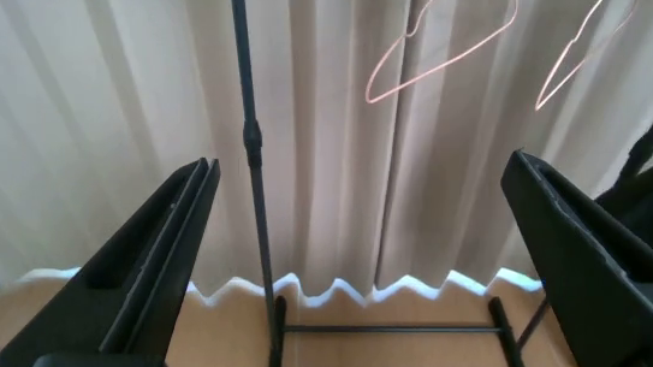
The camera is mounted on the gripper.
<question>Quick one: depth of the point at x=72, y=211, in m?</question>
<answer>1.232 meters or so.</answer>
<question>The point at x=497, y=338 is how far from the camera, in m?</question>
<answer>Roughly 1.305 meters from the viewpoint.</answer>
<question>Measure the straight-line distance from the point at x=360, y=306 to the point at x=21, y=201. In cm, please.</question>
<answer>About 114.1 centimeters, straight-line.</answer>
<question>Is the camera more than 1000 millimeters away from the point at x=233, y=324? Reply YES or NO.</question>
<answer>YES</answer>
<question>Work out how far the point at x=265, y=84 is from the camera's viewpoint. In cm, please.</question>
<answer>Around 92.2 centimeters.</answer>
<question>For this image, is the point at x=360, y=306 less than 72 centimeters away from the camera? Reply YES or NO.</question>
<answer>NO</answer>
